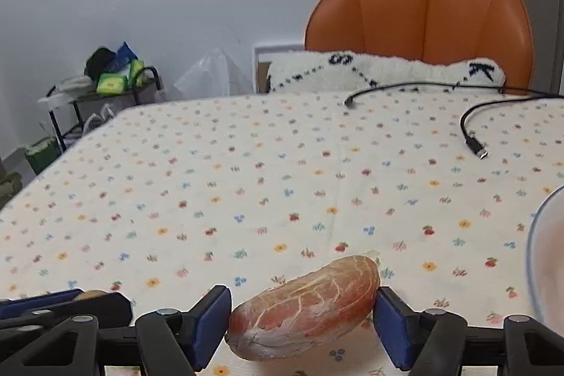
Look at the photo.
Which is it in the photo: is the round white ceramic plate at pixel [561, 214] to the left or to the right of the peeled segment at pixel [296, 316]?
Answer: Right.
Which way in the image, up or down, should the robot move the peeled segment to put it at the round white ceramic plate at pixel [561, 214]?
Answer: Up.
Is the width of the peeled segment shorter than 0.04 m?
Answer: Yes.
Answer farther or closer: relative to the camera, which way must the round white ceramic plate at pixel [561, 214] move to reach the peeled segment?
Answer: Closer.
